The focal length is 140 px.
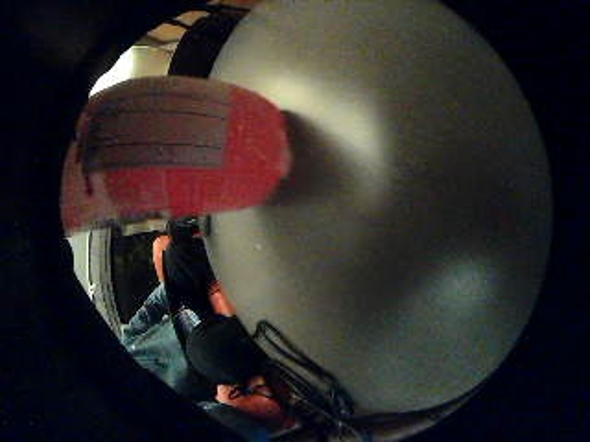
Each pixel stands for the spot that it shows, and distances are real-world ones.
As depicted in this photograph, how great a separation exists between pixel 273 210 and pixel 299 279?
33mm

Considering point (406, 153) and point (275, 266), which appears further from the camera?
point (275, 266)

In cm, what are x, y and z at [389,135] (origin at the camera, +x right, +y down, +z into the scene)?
(2.1, -1.8, 2.6)

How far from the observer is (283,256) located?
0.063m

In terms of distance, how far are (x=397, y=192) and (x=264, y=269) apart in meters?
0.075

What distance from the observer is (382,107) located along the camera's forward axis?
1.00 inches

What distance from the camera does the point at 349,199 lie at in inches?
1.49

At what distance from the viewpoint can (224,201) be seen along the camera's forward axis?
50 millimetres

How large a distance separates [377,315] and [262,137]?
0.074 m

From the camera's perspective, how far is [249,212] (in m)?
0.079

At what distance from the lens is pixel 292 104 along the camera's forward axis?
0.152ft

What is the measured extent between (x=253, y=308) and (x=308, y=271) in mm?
89

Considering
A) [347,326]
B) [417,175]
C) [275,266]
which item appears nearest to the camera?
[417,175]

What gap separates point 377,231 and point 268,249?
5.4cm

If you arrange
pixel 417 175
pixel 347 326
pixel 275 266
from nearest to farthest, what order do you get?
pixel 417 175 < pixel 347 326 < pixel 275 266

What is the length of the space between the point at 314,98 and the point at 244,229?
0.080 m

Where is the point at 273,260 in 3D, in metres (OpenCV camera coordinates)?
(-0.013, 0.025, 0.069)

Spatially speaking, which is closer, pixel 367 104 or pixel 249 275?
pixel 367 104

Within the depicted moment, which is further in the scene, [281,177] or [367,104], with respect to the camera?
[281,177]

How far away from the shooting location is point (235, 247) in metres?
0.103

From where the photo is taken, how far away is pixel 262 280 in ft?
0.263

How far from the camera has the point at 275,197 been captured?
61 millimetres

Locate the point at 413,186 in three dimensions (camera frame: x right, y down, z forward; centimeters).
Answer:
(2.6, -0.6, 2.5)
